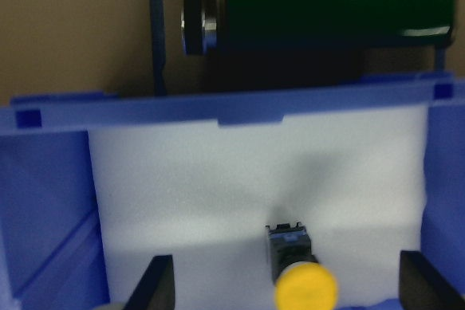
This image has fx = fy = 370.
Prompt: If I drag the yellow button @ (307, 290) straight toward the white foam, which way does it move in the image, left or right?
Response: left

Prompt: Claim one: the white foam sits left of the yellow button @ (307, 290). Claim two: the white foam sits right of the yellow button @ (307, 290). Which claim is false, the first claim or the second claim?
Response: the second claim

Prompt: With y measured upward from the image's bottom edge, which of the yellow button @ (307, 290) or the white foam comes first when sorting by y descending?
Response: the white foam

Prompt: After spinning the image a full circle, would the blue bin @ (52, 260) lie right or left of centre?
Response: left

